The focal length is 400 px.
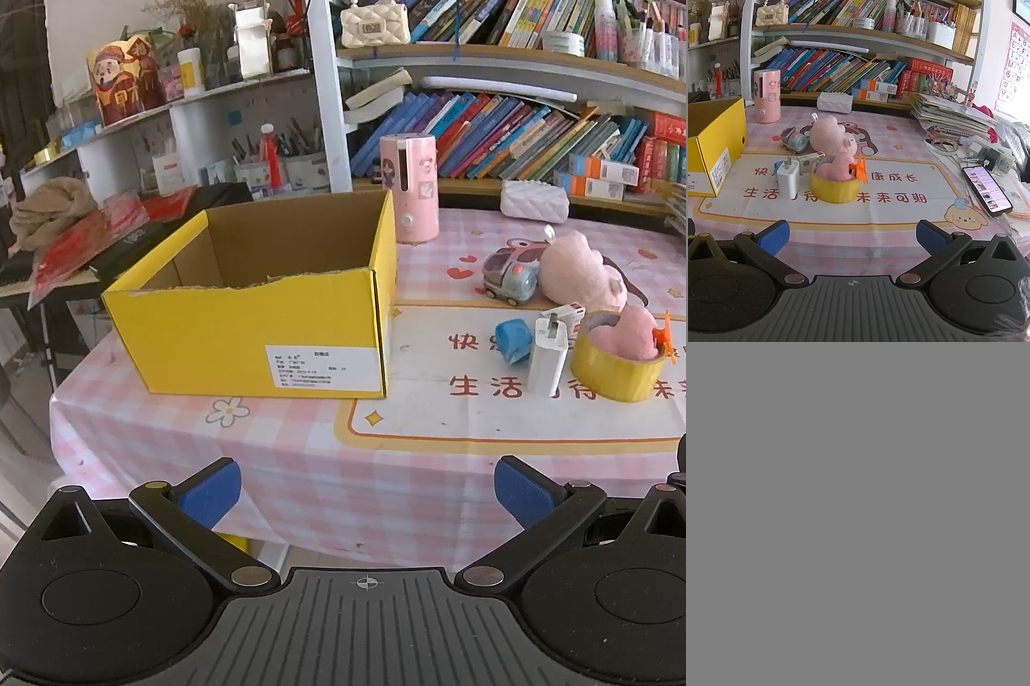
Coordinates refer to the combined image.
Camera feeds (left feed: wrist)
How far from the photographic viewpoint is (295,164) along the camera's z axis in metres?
0.895

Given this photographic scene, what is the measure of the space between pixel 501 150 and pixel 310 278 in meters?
0.646

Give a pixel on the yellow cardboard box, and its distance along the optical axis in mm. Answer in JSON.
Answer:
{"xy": [256, 338], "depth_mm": 299}

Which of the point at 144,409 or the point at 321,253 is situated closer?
the point at 144,409

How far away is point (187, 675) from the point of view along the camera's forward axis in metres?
0.035

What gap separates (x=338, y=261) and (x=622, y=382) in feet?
1.159

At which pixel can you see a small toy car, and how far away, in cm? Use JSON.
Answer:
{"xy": [510, 274], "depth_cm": 38.7}

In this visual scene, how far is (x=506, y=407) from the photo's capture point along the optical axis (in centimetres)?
29.3

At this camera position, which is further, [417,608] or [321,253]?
[321,253]

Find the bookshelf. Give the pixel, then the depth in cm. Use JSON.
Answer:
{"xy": [525, 132], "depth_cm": 64.8}

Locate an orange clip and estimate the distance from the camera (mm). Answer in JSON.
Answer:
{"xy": [665, 338], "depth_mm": 250}

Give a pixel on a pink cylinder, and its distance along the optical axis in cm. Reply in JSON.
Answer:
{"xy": [409, 188], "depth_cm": 52.4}

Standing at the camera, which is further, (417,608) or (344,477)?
(344,477)

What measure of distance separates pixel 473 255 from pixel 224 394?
0.380 m

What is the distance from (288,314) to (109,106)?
947 millimetres

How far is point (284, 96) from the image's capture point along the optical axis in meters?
0.913

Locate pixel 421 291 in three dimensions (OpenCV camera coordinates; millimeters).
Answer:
(92, -62, 455)

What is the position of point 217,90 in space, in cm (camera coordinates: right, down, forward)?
(-29.3, -57.3, 73.2)

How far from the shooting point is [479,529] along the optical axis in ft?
0.924

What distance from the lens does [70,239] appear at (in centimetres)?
80.3

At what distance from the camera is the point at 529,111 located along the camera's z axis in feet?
2.038

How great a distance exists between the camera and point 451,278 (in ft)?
1.551

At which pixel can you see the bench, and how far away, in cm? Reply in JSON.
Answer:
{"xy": [420, 476], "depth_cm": 26.5}
